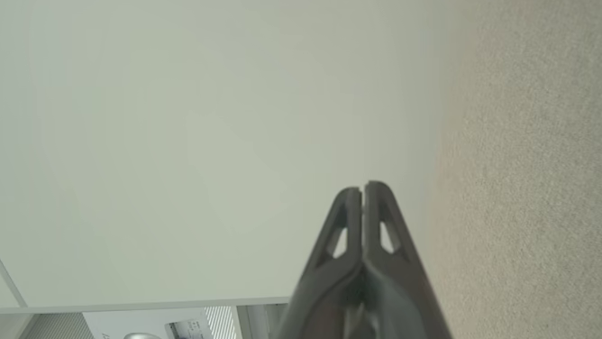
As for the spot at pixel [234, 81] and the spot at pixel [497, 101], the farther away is the spot at pixel [234, 81].
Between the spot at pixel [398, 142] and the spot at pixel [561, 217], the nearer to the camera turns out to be the spot at pixel [561, 217].
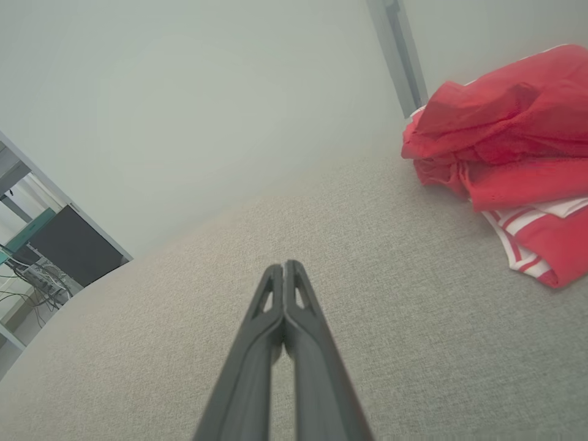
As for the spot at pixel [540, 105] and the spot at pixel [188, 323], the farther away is the spot at pixel [188, 323].
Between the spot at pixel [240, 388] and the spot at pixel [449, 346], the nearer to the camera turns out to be the spot at pixel [240, 388].
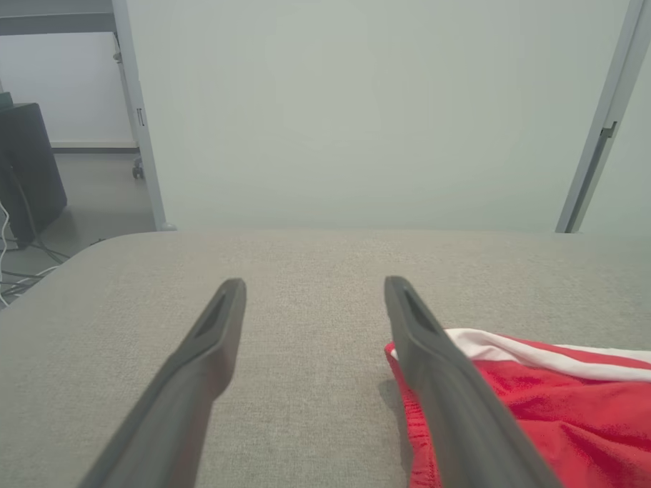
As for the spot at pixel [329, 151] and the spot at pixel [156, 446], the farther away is the spot at pixel [329, 151].
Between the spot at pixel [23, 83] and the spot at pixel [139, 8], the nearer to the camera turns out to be the spot at pixel [139, 8].
